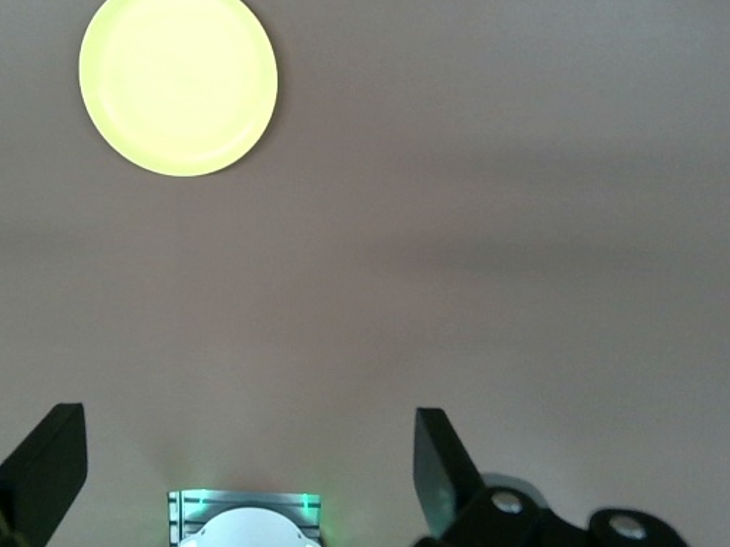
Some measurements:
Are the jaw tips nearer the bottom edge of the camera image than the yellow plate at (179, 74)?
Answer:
yes
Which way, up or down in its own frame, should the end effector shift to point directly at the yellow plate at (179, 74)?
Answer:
up
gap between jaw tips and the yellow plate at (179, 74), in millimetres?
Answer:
approx. 433 millimetres
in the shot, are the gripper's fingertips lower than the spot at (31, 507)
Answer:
no
